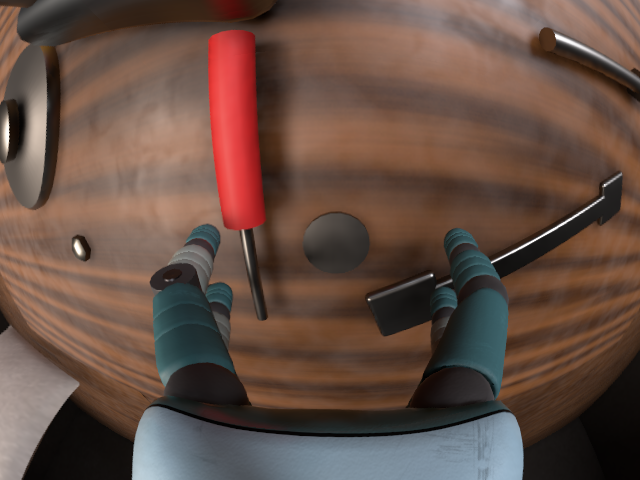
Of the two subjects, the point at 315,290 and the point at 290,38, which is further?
the point at 315,290

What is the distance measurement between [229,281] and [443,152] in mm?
161

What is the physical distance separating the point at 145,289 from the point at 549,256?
0.353 meters

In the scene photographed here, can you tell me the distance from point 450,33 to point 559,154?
11.6 centimetres

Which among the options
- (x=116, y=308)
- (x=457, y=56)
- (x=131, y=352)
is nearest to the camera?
(x=457, y=56)

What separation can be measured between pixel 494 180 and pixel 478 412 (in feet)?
0.468

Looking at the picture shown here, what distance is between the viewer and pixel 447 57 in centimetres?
9.4

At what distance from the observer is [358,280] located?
15.7cm

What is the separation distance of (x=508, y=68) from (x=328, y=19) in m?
0.111

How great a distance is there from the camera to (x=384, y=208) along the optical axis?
0.444 ft

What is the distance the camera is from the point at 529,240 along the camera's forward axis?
13.1 centimetres

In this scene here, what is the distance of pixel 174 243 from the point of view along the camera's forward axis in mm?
152

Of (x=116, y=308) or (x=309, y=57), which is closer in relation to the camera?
(x=309, y=57)

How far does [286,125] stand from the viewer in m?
0.118

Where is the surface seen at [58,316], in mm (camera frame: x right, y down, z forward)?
(-462, 135, 234)

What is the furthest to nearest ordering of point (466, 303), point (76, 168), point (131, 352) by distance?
point (131, 352), point (76, 168), point (466, 303)

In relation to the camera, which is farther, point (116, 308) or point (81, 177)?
point (116, 308)

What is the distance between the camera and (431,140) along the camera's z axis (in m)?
0.117

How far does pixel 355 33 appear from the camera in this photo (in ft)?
0.308

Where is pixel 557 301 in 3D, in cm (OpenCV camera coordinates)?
(25.0, 6.5, 16.3)

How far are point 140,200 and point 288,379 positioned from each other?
20.6 cm

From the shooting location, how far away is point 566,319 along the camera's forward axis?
0.176 metres

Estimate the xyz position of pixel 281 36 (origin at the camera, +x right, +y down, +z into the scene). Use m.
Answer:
(-0.020, -0.107, 0.096)
